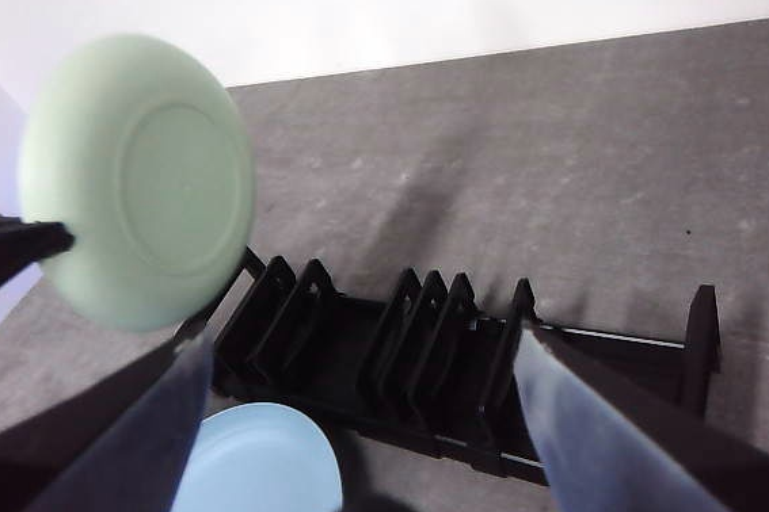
the green plate near <136, 157> width (real)	15 centimeters
distance between the green plate near <136, 157> and the blue plate near <261, 482>	28 centimeters
farther item, the green plate near <136, 157> vs the blue plate near <261, 482>	The blue plate
